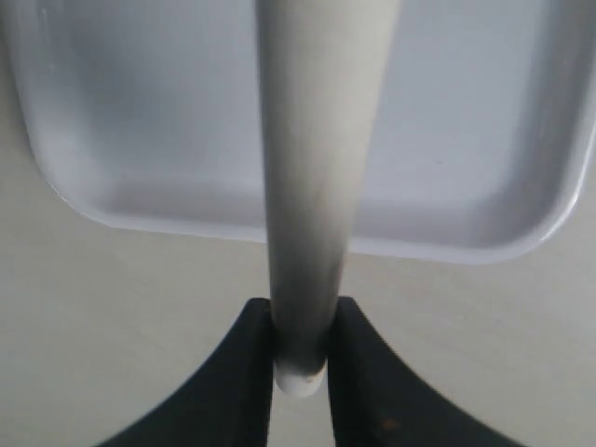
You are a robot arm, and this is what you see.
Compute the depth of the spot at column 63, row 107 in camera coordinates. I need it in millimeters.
Approximately 176 mm

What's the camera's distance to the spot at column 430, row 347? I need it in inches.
Approximately 7.6 in

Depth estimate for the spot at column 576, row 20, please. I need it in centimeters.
Approximately 13.3 cm

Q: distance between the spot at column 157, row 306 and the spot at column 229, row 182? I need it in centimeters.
Approximately 7.7 cm

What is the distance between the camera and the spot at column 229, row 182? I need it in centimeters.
Approximately 17.9 cm

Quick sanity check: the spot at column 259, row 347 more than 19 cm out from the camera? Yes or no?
No

